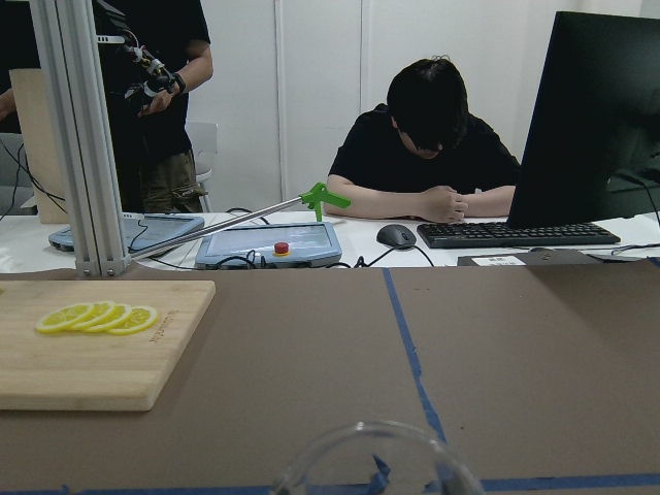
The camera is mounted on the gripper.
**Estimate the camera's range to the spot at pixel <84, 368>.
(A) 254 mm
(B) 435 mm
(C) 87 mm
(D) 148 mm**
B

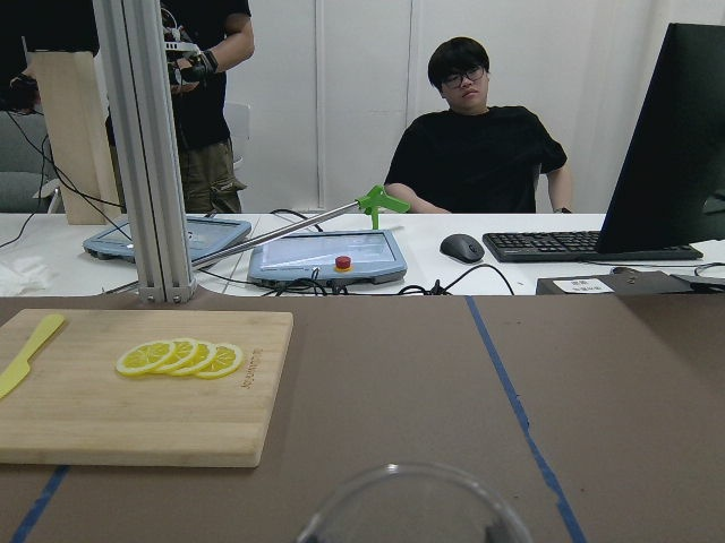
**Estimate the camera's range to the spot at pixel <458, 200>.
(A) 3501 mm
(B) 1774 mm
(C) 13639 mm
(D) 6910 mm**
B

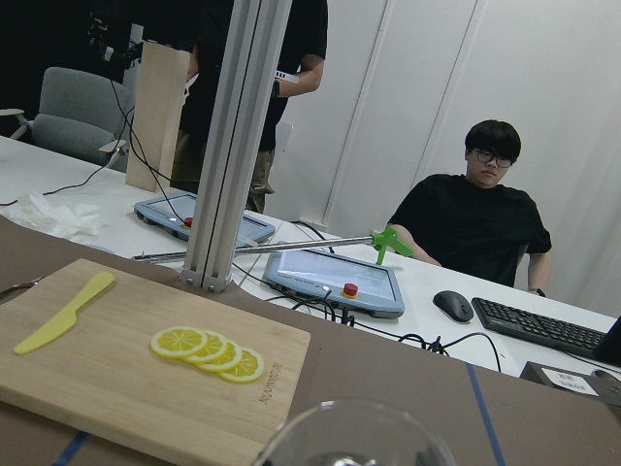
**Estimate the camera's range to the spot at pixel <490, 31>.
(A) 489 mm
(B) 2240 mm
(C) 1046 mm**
B

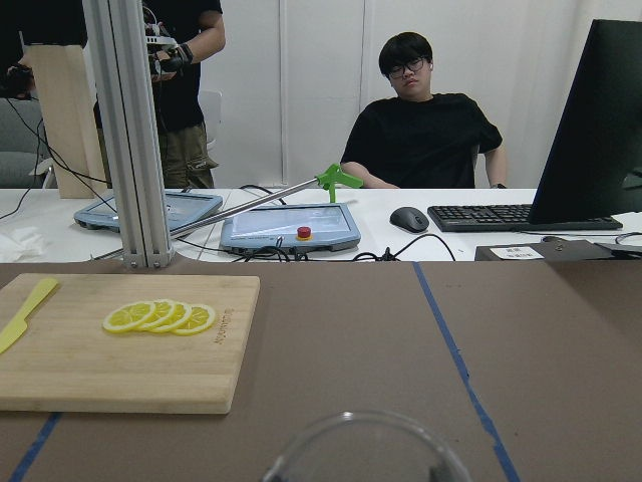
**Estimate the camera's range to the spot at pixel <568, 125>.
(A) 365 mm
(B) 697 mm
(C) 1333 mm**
B

